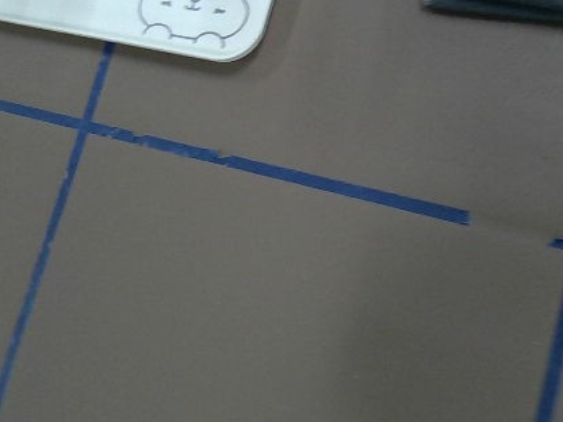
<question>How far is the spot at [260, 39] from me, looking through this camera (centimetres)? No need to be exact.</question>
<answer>48</answer>
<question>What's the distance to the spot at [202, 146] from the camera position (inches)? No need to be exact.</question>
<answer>19</answer>
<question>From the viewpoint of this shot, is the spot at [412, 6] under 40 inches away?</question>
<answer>Yes.</answer>
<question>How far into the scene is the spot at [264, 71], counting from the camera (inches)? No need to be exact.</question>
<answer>19</answer>
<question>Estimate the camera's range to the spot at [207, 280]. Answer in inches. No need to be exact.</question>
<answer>19</answer>
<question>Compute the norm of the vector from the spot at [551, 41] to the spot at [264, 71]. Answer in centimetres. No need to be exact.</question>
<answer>21</answer>
